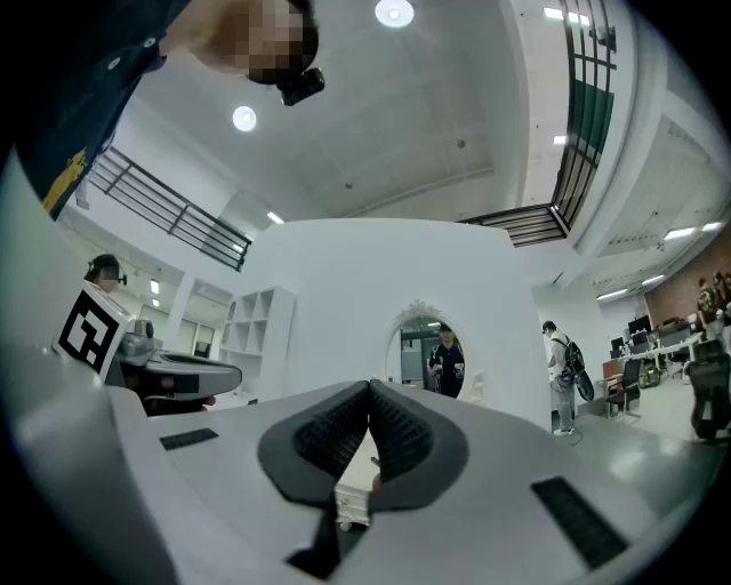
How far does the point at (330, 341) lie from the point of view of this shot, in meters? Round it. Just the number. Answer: 1.35
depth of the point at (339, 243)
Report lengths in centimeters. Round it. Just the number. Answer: 179
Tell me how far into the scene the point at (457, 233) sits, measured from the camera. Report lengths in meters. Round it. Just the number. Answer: 1.19
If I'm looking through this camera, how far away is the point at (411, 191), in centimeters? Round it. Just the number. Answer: 483
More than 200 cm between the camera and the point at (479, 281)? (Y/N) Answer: N
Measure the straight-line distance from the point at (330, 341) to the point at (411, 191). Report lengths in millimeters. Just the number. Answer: 5268
